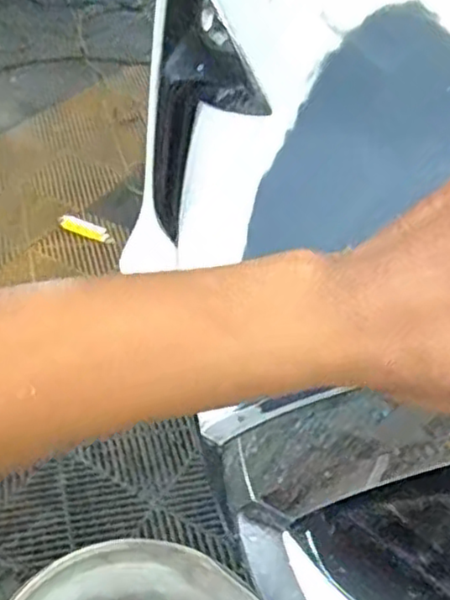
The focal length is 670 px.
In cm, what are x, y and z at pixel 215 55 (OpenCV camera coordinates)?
(-0.9, -21.0, 60.5)

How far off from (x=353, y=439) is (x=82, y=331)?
0.646 ft

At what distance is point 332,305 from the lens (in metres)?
0.297

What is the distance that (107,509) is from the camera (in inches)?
40.60

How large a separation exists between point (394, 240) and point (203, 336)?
0.097 metres

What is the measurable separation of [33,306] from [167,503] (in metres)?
0.851

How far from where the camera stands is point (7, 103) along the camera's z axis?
1.936m

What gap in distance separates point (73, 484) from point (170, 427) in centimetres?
19.7

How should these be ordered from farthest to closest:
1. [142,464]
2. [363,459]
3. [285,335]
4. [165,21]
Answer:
[142,464]
[165,21]
[363,459]
[285,335]

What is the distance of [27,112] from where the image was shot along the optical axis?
1962 mm

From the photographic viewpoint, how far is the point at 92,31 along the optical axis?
8.419 ft

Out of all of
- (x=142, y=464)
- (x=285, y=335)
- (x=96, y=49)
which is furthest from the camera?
(x=96, y=49)

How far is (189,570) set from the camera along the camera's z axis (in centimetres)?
68.9

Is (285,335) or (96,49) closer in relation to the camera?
(285,335)

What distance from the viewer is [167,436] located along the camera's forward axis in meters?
1.149

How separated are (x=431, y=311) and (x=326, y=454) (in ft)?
0.518

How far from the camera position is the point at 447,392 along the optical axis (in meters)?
0.286

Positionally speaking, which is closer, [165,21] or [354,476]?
[354,476]

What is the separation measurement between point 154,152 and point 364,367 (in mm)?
485

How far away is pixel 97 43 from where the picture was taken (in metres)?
2.575

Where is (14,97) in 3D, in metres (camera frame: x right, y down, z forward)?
(-0.603, -0.576, 1.944)

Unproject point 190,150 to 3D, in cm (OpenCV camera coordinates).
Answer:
(-3.7, -15.2, 70.6)

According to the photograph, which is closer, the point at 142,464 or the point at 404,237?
the point at 404,237
